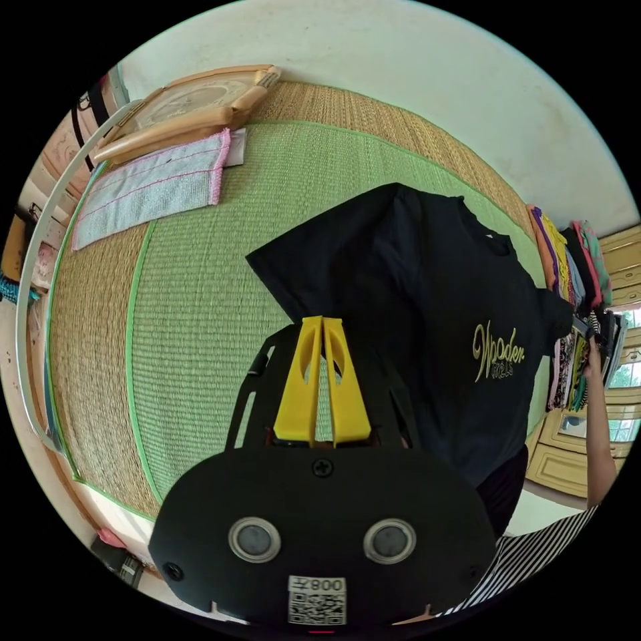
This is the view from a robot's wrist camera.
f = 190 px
What's the length of the vector from the spot at (224, 223) to the spot at (260, 318) (inches)?
Answer:
5.0
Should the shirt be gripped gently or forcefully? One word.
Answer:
Gently
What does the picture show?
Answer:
A fisheye view of a gripper with yellow fingers over a black T-shirt spread on a green and tan woven mat, with a pile of colorful clothes to the right.
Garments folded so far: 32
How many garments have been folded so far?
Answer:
32 garments
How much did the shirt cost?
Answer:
Can't tell from the photo.
